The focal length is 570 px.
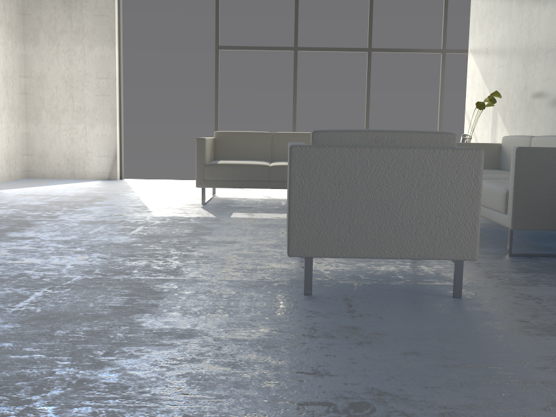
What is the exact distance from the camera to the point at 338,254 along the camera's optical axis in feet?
7.28

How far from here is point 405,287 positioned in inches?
94.9

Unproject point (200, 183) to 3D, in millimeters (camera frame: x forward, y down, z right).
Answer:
(5007, -221, -690)

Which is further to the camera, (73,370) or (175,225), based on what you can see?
(175,225)

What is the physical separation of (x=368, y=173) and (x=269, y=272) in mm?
728

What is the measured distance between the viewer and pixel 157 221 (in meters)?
4.03

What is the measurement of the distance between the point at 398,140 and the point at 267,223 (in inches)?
76.8

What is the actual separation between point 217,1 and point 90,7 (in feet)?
5.25

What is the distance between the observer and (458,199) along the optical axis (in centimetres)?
219

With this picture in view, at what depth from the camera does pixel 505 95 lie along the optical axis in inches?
205

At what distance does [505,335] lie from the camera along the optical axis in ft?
6.04

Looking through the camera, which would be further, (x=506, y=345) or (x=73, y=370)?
(x=506, y=345)

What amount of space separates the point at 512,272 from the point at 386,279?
66 centimetres

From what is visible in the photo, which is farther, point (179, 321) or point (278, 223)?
point (278, 223)

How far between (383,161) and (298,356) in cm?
88

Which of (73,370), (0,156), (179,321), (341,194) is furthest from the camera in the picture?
(0,156)

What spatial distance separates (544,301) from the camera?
2.24m

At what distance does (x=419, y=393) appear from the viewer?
142 centimetres

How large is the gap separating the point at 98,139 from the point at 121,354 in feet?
20.2

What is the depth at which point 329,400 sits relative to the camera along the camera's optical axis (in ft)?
4.50

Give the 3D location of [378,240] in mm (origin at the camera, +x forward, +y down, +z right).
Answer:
(2210, 124, 390)

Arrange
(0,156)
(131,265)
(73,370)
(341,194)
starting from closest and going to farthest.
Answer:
(73,370), (341,194), (131,265), (0,156)

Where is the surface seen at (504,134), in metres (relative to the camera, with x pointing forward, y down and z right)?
(5.24, -0.69, 2.10)
